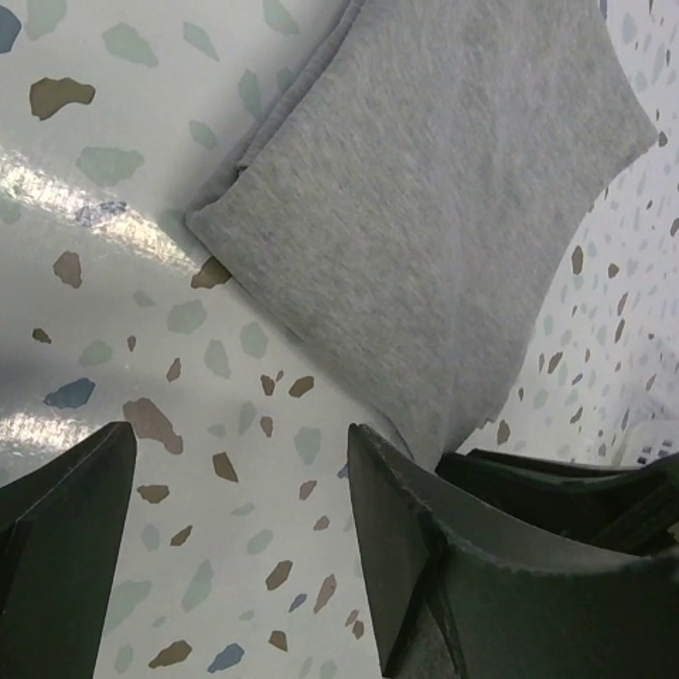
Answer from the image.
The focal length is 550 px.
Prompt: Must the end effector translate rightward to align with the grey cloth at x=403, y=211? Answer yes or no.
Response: Yes

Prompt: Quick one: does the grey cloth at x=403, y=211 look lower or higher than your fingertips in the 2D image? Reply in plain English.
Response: In the 2D image, the grey cloth at x=403, y=211 appears higher than the fingertips.

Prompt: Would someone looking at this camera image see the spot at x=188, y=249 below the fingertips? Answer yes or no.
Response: No.

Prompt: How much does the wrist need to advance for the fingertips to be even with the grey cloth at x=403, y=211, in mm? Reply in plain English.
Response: The fingertips would draw even with the grey cloth at x=403, y=211 after a forward move of 100 mm.

